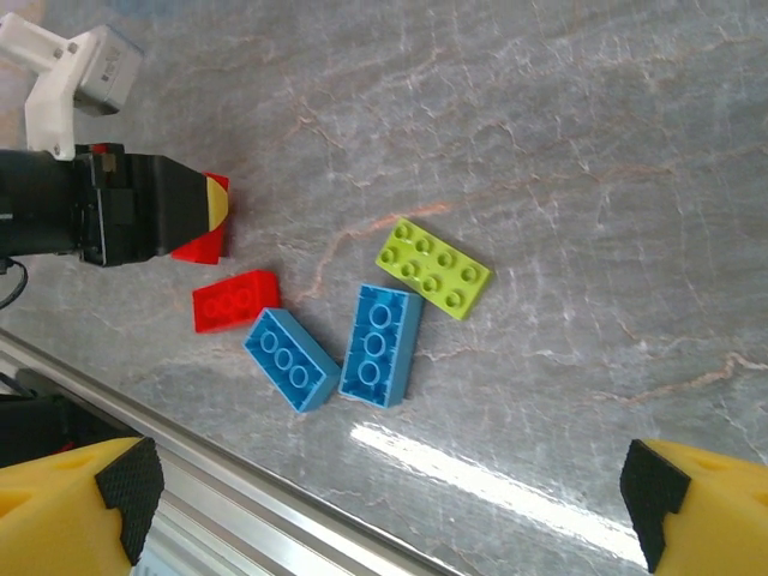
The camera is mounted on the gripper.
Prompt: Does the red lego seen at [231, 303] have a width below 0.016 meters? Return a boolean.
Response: false

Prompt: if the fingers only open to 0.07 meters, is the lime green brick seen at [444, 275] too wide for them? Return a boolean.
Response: false

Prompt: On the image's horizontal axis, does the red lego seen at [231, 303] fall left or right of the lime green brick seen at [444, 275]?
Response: left

